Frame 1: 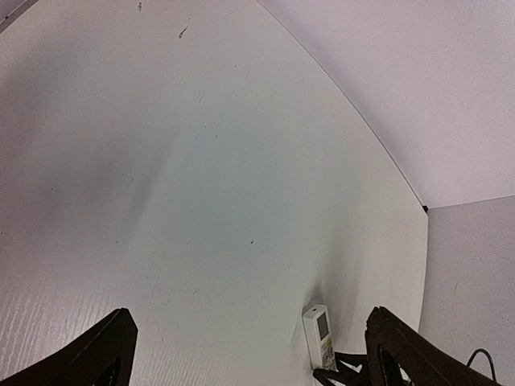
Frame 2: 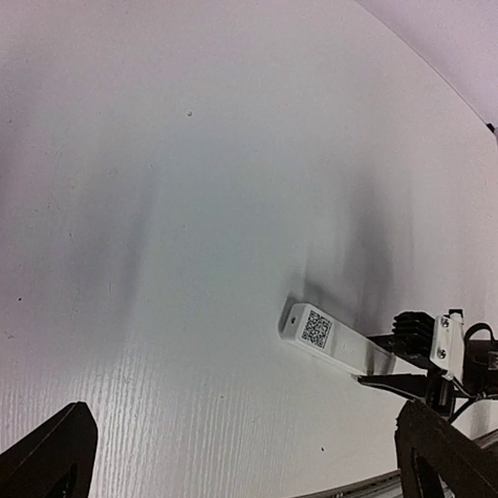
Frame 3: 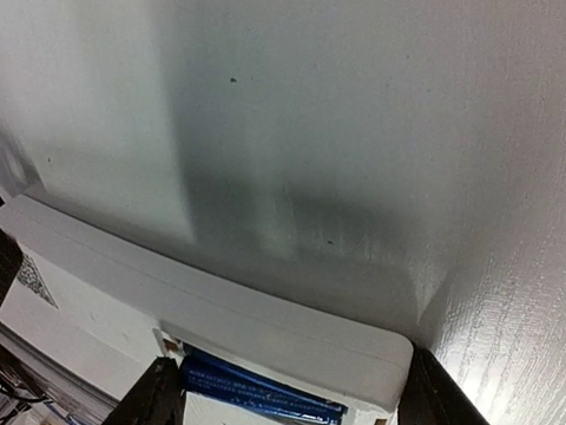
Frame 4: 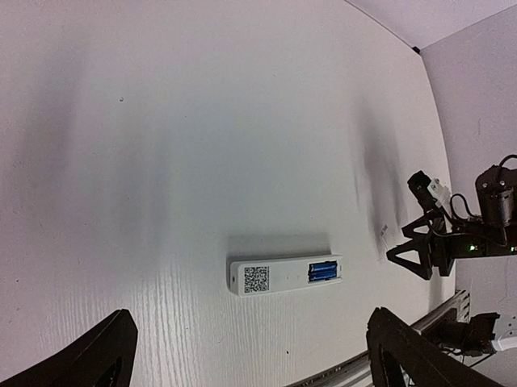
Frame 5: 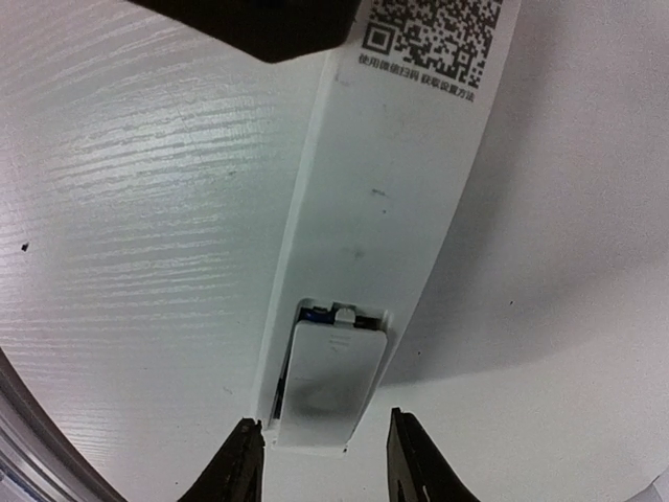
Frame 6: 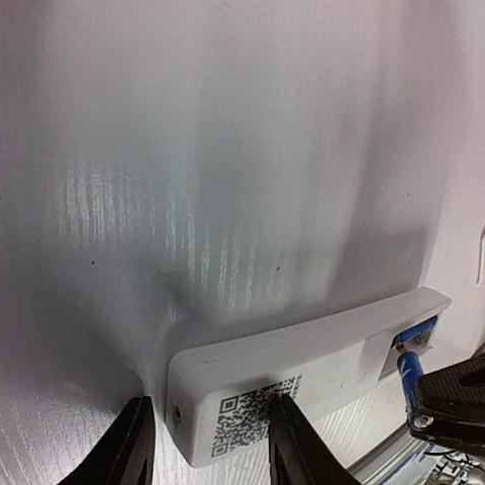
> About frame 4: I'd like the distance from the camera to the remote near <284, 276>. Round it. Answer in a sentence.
In camera coordinates, the remote near <284, 276> has a depth of 29 centimeters.
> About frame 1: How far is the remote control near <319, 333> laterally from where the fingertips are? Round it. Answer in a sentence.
Taken left-right from the claw, the remote control near <319, 333> is located 9 centimeters to the right.
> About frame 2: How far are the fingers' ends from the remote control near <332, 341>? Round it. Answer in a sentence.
Distance from the claw tips to the remote control near <332, 341> is estimated at 24 centimeters.
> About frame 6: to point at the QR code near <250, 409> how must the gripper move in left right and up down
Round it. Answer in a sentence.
To aim the arm at the QR code near <250, 409>, jog it 1 centimeter to the right and 1 centimeter up.
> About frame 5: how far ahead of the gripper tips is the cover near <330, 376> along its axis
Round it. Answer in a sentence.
Along the gripper's pointing direction, the cover near <330, 376> lies ahead of the fingertips by 1 centimeter.
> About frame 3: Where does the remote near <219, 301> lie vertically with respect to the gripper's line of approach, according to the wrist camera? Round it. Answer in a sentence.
In the end effector frame, the vertical misalignment between the approach axis and the remote near <219, 301> is 2 centimeters up.
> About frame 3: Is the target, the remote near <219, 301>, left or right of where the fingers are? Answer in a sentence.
With respect to the fingers, the remote near <219, 301> is located on the left.
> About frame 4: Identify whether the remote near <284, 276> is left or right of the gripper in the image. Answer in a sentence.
To grasp the remote near <284, 276>, the jaws have to slide right.
